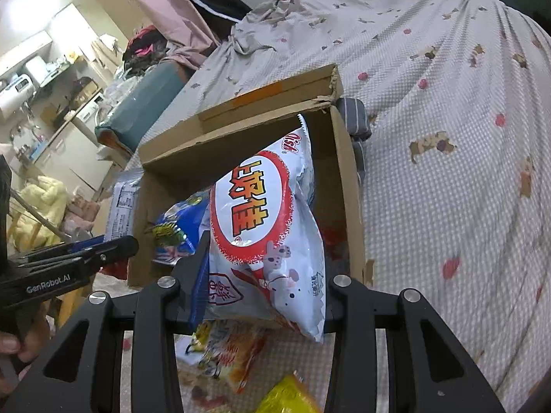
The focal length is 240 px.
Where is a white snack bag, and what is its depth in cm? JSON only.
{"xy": [266, 247], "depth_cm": 8.2}
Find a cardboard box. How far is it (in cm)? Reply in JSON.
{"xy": [189, 157], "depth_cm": 30.4}
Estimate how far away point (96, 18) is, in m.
2.038
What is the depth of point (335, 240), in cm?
24.0
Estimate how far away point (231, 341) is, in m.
0.209
